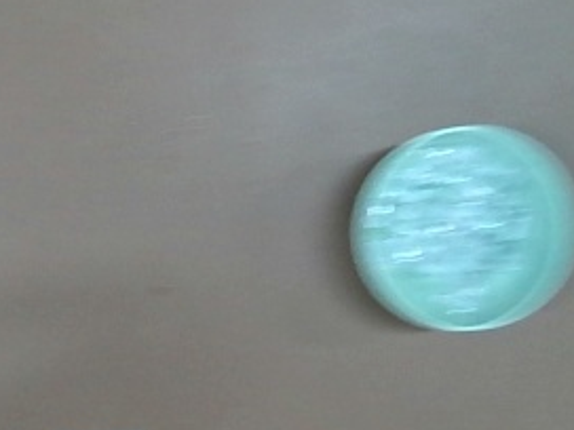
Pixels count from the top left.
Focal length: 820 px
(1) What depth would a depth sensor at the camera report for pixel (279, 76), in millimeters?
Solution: 590
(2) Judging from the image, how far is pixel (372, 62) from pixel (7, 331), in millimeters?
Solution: 329
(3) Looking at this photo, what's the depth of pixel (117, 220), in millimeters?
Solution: 584
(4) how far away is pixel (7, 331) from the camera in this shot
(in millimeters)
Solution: 580
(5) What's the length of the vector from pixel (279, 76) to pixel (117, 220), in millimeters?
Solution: 155
